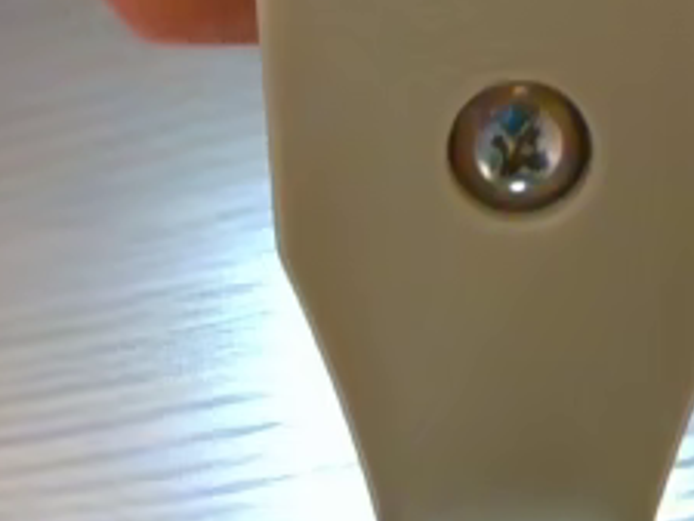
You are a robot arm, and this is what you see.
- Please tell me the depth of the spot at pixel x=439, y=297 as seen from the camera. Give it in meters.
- Approx. 0.067 meters.
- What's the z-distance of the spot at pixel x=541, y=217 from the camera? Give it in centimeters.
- Approx. 6.4 centimeters.
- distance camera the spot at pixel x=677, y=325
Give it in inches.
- Approx. 2.6 inches.
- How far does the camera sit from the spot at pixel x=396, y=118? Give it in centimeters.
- Approx. 6.3 centimeters.
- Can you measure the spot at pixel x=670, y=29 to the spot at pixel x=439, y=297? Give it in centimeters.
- Approx. 2.3 centimeters.
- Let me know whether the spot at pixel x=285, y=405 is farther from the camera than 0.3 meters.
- No.
